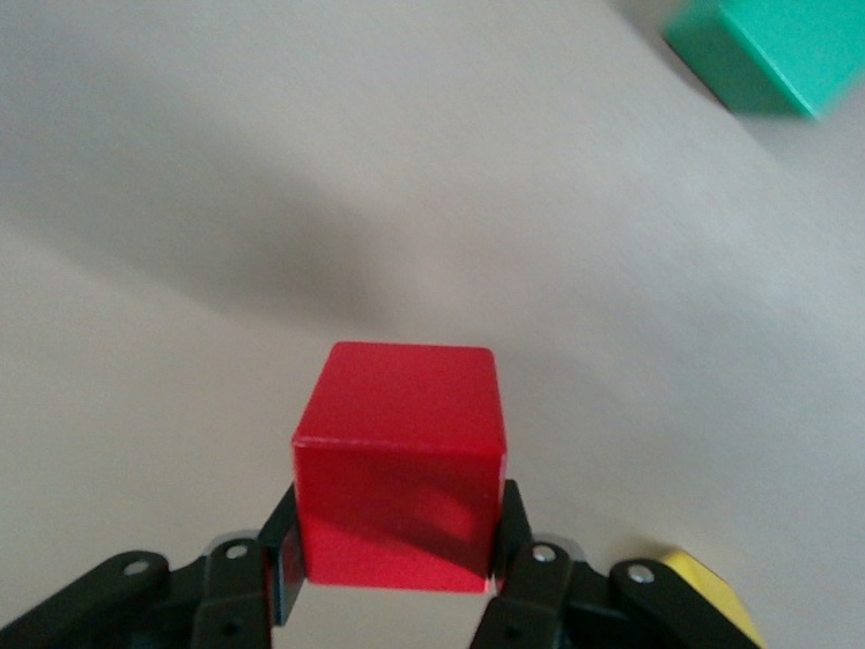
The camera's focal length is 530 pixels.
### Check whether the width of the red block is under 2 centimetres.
no

